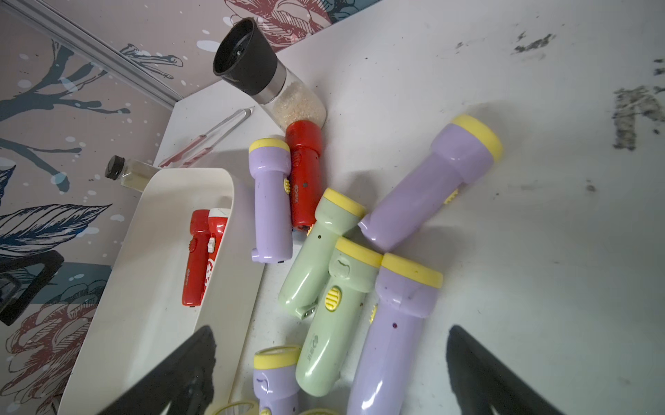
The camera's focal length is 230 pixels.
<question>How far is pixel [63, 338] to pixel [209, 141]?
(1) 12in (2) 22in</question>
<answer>2</answer>
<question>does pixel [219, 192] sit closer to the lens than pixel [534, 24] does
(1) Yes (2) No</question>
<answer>2</answer>
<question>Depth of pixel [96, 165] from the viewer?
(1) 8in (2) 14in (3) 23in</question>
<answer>3</answer>
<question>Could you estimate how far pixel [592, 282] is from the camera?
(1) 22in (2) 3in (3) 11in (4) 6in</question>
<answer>4</answer>
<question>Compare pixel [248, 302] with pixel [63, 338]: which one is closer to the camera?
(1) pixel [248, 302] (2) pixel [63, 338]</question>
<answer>1</answer>
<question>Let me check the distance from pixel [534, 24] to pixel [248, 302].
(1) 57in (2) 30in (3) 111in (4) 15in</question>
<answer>4</answer>
